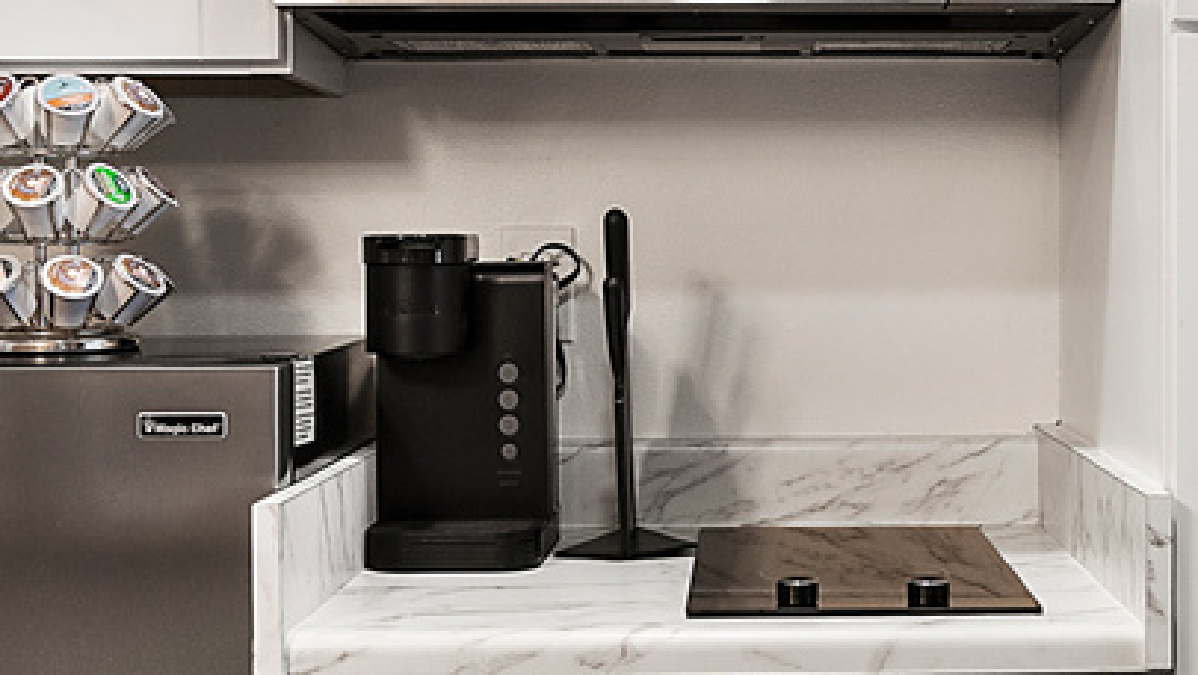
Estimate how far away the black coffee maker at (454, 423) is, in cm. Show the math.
Opposite edges: (467, 235), (467, 571)
Physical size: about 34.5 cm
Apparent size = 571 - 235 = 336 px
Focal length: about 1790 px
Distance from the camera = focal length * physical size / apparent size = 1790 * 34.5 / 336 = 183.8 cm
